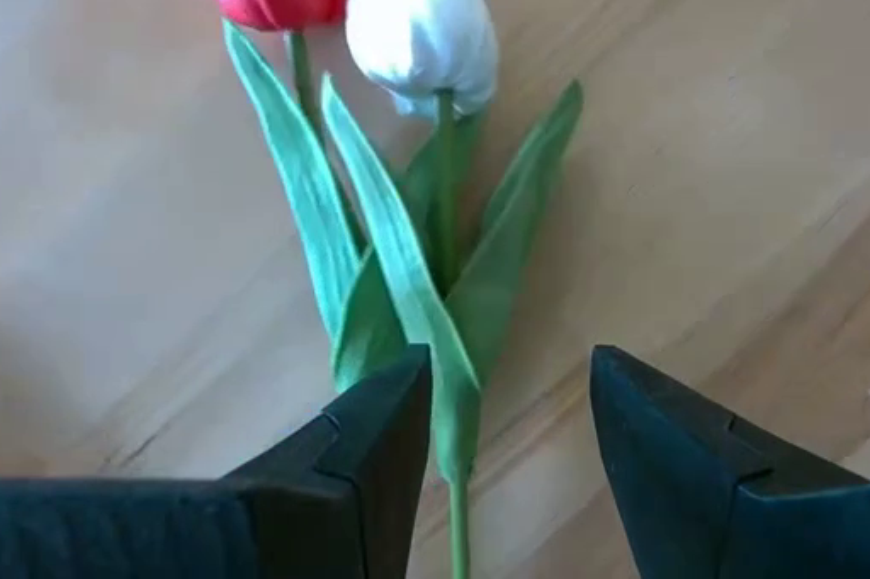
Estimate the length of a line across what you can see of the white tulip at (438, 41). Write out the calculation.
True span ≈ 3.0 cm
Endpoints: (347, 41), (497, 41)
Span in the image = 497 - 347 = 150 px
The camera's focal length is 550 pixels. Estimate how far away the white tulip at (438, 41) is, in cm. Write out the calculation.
Distance from the camera = focal length × true span / span in the image = 550 × 3.0 / 150 = 11.0 cm
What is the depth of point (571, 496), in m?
0.145
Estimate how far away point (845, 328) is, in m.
0.137
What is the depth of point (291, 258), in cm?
14.2
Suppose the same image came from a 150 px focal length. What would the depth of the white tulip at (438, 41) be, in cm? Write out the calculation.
Distance from the camera = focal length × true span / span in the image = 150 × 3.0 / 150 = 3.0 cm
